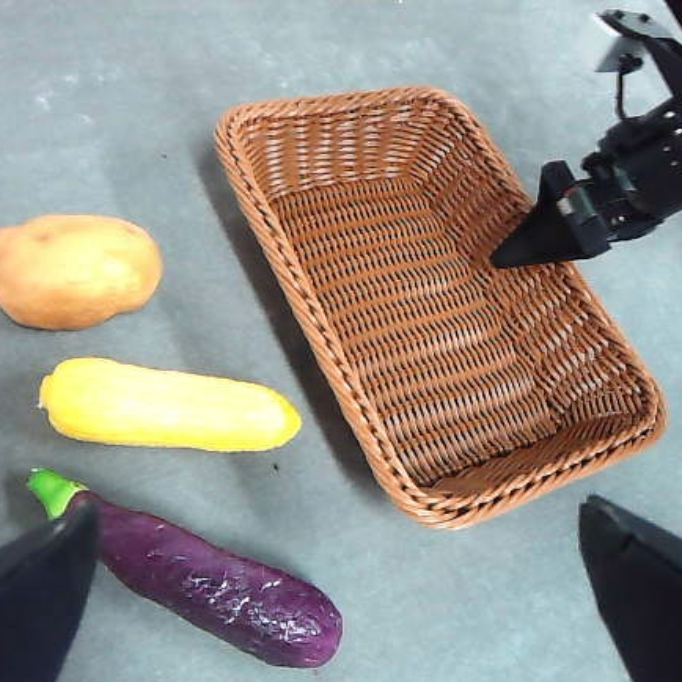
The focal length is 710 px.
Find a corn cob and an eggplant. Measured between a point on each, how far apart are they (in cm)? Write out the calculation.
Corn cob: at (168, 406), depth ≈ 36.8 cm
Eggplant: at (206, 574), depth ≈ 33.2 cm
Gap across the image ≈ 8.1 cm
Depth gap = 36.8 - 33.2 = 3.6 cm
Distance = sqrt(gap across the image^2 + depth gap^2) = sqrt(8.1^2 + 3.6^2) = 8.9 cm
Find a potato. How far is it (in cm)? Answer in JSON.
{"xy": [71, 272], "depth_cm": 37.6}
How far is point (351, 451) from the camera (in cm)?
43.1
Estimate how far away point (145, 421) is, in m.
0.364
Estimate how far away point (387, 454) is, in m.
0.365
